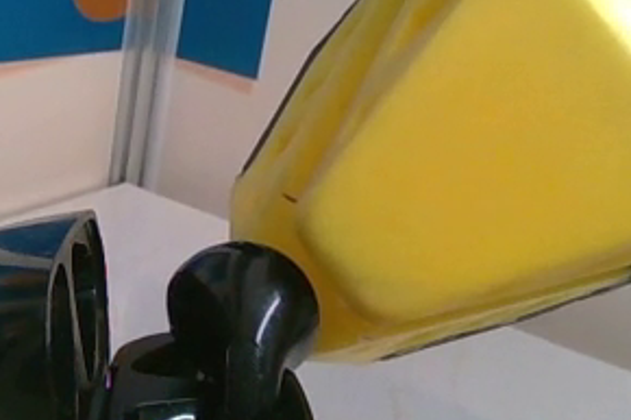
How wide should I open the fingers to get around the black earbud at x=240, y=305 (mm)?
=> Roughly 12 mm
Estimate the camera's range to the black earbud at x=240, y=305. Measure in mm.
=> Roughly 79 mm
